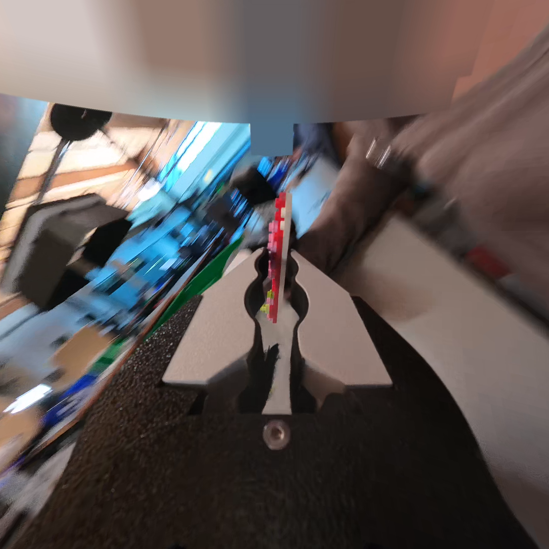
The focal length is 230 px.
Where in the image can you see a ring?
(380,154)

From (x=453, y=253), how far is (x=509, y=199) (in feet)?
0.322

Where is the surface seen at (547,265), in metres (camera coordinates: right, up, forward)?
(0.152, 0.005, 0.128)

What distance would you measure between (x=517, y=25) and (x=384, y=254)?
0.200 m

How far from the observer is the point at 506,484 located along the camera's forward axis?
0.351 feet

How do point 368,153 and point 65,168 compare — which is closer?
point 368,153

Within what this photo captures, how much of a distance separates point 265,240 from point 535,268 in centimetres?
22.9

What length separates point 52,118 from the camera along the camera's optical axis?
1.221 m

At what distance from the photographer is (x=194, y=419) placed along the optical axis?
0.171ft

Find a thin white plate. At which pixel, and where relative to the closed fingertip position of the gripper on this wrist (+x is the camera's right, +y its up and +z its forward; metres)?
(286, 231), offset (0.006, 0.008, -0.030)

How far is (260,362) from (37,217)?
20.06 inches

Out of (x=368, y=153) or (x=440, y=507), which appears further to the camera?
(x=368, y=153)

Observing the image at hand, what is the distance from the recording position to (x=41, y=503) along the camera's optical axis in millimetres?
470

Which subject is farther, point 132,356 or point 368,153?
point 368,153

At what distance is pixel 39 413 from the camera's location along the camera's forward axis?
44.2 centimetres

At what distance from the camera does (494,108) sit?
0.418ft

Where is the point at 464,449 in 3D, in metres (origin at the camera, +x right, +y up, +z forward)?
(0.042, -0.039, 0.051)

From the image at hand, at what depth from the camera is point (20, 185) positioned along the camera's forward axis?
3463 millimetres

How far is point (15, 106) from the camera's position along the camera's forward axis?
5.608 feet
